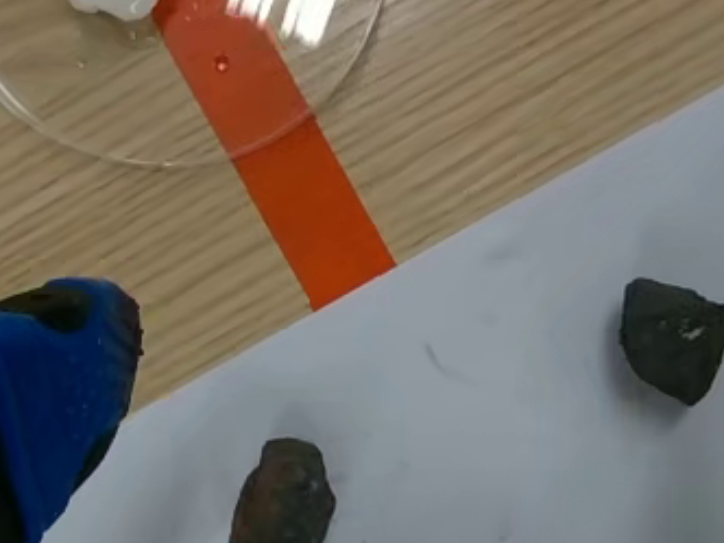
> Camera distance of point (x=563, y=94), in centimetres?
18.4 cm.
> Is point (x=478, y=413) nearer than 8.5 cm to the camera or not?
No.
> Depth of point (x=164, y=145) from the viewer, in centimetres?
18.2 cm.
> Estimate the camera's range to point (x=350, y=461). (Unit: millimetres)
182 mm.
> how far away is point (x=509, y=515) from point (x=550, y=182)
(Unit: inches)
2.9 in.
